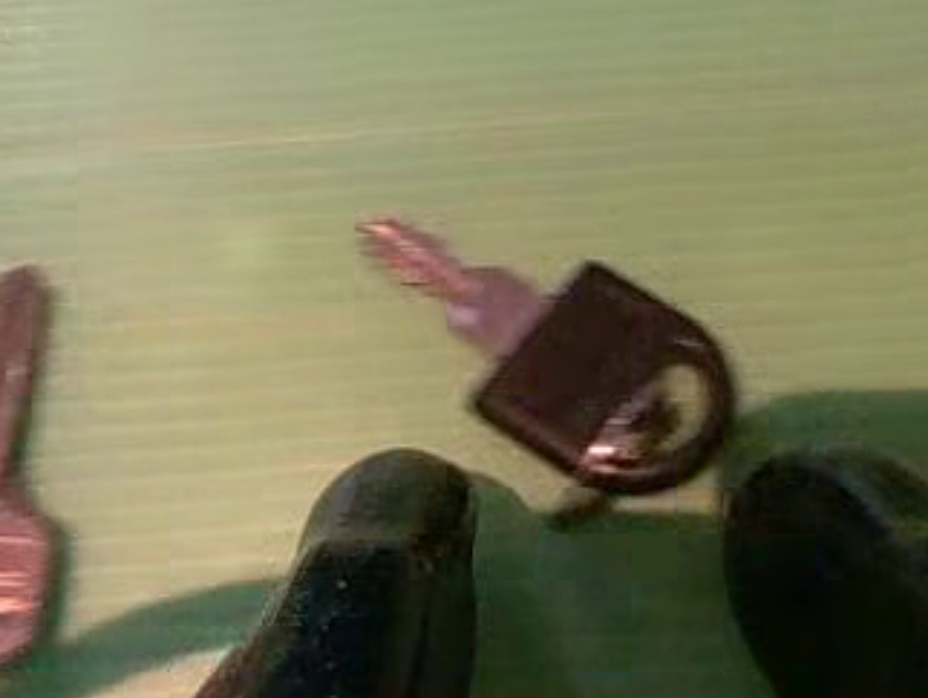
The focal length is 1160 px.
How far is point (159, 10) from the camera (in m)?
0.137
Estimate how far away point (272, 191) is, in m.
0.127
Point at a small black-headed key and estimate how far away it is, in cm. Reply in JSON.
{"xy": [598, 367], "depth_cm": 11.4}
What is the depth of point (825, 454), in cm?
10.7
